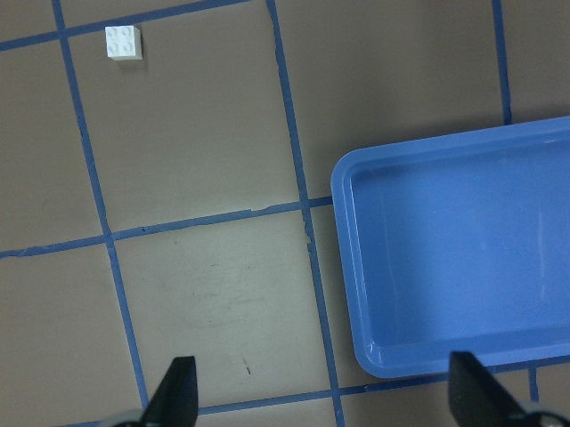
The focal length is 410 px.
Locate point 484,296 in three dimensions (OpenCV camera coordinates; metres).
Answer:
(0.235, 0.097, 0.491)

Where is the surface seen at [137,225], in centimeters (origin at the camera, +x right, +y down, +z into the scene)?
(-18.1, 1.2, 49.9)

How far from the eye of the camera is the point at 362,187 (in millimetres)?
481

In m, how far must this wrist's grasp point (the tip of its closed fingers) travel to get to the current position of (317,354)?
0.37

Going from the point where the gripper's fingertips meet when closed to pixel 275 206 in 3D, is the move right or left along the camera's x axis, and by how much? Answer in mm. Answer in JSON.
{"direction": "left", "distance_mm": 26}

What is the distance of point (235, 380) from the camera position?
51.8cm

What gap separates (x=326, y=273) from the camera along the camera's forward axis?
1.632ft

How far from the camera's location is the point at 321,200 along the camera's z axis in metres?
0.49

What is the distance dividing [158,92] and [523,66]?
413mm

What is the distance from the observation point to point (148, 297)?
1.671ft

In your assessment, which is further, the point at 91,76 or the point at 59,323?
the point at 59,323

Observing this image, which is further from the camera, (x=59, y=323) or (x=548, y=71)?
(x=59, y=323)

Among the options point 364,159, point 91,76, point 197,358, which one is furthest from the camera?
point 197,358

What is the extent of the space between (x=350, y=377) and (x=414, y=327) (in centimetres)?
10.1

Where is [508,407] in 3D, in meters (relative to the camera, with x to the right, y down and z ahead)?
(0.059, 0.052, 0.110)

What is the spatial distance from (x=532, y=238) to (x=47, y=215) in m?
0.58

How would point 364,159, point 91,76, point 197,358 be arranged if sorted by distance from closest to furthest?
point 364,159 → point 91,76 → point 197,358

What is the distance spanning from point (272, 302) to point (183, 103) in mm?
258

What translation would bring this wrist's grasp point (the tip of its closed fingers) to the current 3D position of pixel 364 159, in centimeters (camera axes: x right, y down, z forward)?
(7.2, -11.8, 28.9)

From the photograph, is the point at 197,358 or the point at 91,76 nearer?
the point at 91,76

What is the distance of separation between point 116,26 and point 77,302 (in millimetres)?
335

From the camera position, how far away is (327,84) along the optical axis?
18.52 inches

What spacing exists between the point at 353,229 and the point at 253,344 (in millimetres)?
190

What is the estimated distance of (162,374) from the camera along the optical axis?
521 mm

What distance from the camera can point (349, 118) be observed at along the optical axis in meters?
0.47

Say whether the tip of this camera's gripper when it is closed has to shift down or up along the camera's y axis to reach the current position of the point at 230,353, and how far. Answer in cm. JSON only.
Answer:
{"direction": "down", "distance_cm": 11.5}

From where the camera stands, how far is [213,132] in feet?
1.58
